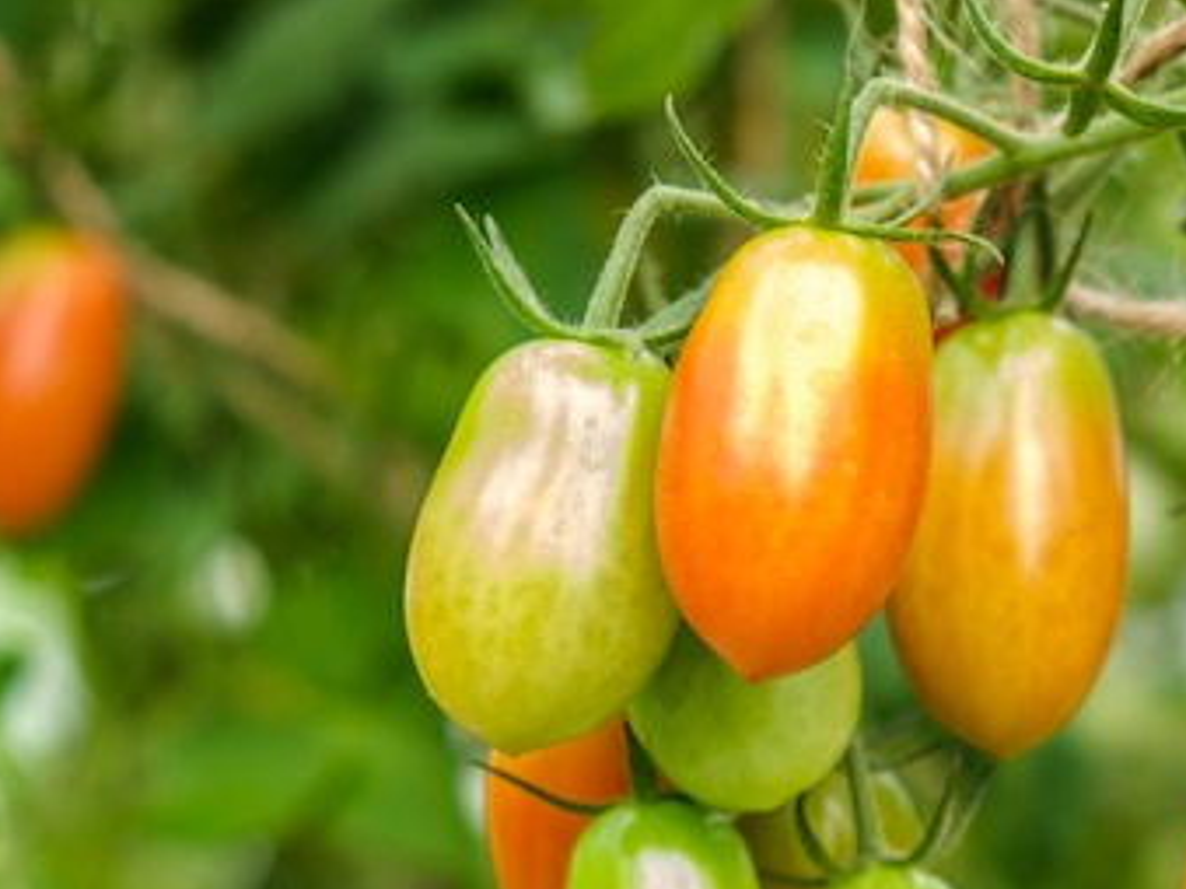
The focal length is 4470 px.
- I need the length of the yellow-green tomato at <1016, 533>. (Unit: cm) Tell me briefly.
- Looks like 4.8 cm.
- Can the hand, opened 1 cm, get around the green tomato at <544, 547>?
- No.
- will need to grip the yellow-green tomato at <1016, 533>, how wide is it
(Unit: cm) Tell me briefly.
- The yellow-green tomato at <1016, 533>: about 2.3 cm.
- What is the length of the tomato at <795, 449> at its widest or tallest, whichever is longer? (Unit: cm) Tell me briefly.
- Estimated 4.5 cm.
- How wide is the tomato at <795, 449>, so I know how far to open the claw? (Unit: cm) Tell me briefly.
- The tomato at <795, 449>: about 2.7 cm.
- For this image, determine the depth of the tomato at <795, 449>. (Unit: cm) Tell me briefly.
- 44.7 cm or so.
